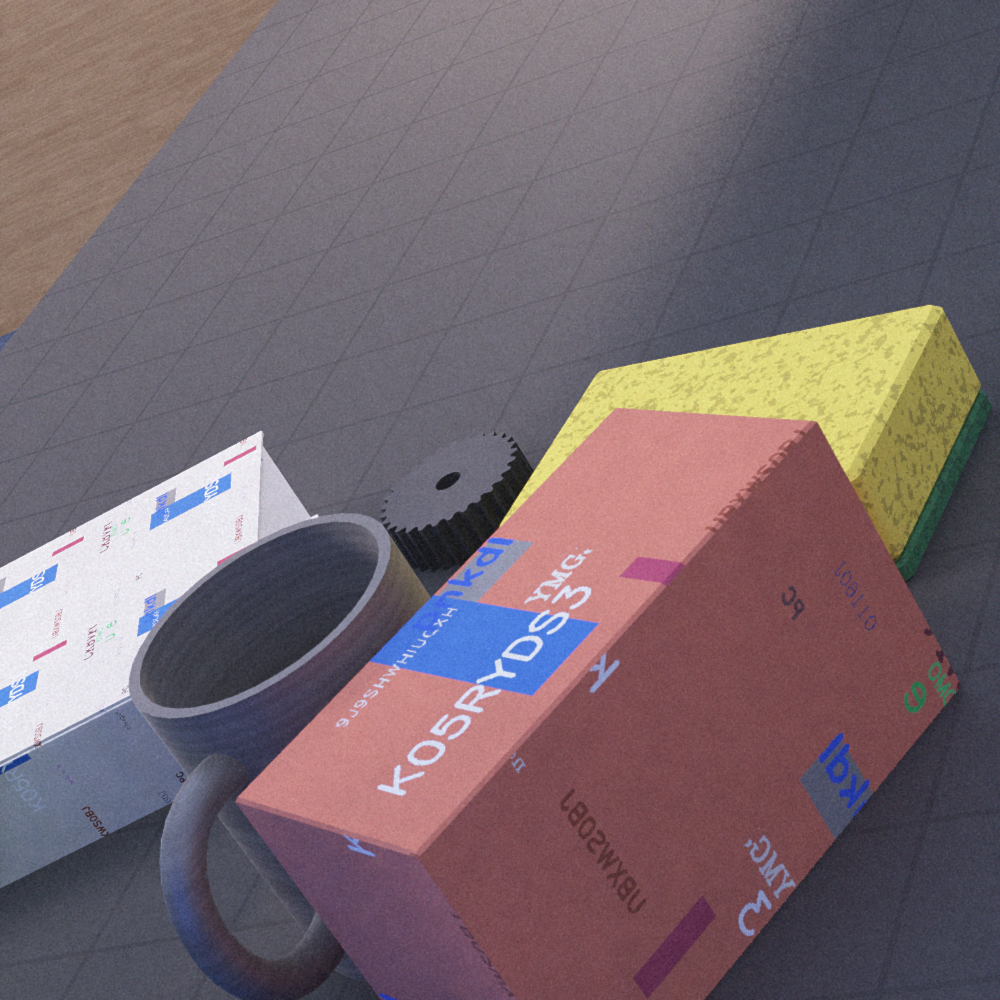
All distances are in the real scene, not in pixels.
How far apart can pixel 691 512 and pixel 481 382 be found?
11.78 inches

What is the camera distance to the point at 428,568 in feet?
2.420

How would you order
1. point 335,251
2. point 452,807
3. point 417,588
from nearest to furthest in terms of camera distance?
point 452,807 → point 417,588 → point 335,251

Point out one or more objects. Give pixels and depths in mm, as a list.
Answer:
- gear [455, 500]: 728 mm

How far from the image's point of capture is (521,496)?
66.8cm

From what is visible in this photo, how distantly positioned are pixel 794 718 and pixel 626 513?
55mm

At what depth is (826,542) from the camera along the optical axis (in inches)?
21.17

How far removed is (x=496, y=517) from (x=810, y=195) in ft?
0.537

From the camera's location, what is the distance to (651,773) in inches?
20.17

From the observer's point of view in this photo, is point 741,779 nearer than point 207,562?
Yes

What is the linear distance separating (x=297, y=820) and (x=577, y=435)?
197mm

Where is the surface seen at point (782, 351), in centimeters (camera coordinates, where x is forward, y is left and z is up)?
(66.0, -7.3, 3.8)

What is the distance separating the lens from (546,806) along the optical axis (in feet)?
1.628

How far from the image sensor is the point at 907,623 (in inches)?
21.84

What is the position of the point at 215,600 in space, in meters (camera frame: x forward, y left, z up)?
(0.603, 0.067, -0.024)

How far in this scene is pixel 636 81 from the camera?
0.966 m

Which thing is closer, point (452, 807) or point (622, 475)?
point (452, 807)

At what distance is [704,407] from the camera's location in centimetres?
65.7
